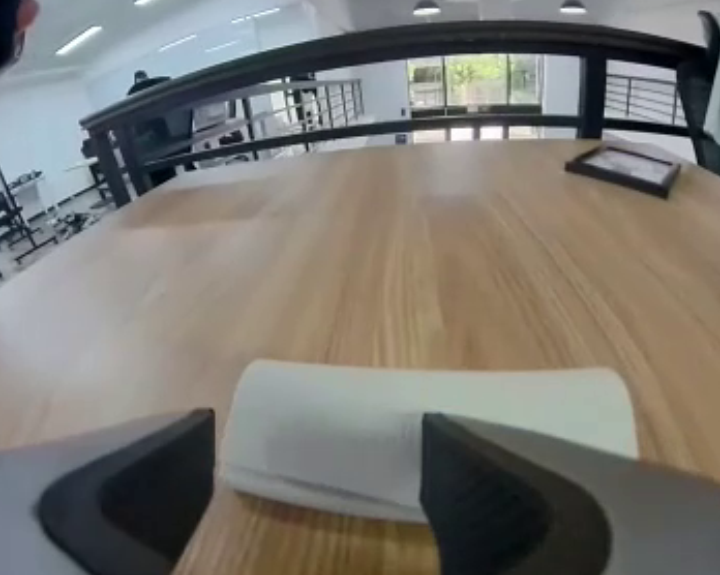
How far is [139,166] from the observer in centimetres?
88.7

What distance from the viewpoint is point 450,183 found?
44.7cm

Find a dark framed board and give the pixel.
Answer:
(638, 168)

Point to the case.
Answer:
(416, 425)

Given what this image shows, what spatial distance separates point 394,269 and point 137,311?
0.239 m

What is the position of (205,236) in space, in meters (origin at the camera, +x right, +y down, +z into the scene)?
(-0.201, -0.066, 0.372)

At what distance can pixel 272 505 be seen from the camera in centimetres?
11.9

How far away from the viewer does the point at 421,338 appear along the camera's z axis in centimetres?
20.2

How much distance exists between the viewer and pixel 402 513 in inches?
4.31

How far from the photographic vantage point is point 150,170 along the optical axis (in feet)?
2.980

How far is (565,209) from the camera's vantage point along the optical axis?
0.340 metres

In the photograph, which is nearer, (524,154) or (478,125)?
(524,154)

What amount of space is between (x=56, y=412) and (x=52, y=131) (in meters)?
7.273

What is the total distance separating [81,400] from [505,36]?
39.25 inches

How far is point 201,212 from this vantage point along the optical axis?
0.458 m

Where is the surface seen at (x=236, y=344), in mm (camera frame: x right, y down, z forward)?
(-86, 41, 206)

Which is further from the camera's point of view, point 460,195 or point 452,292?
point 460,195

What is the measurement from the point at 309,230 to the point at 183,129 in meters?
2.165

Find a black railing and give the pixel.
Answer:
(319, 77)

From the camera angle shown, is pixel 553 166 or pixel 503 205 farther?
pixel 553 166
